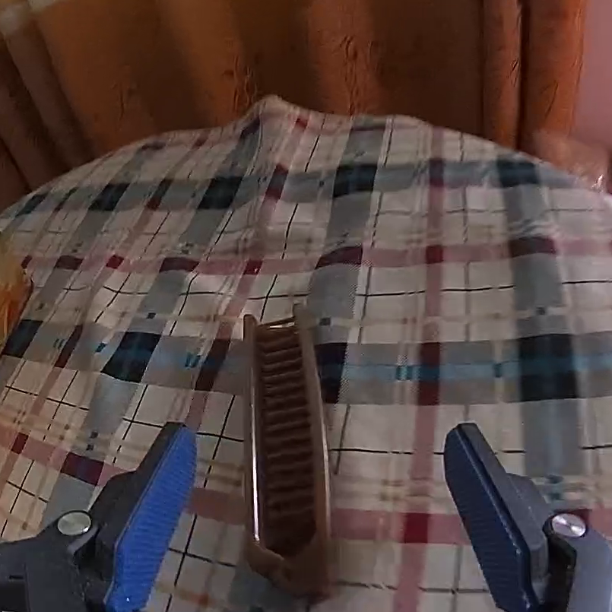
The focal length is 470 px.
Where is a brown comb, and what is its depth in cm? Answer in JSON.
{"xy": [284, 425], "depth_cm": 14.0}
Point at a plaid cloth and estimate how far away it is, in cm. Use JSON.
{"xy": [466, 281], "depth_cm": 17.5}
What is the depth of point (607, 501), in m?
0.109
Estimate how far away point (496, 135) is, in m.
0.471
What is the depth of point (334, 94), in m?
0.482
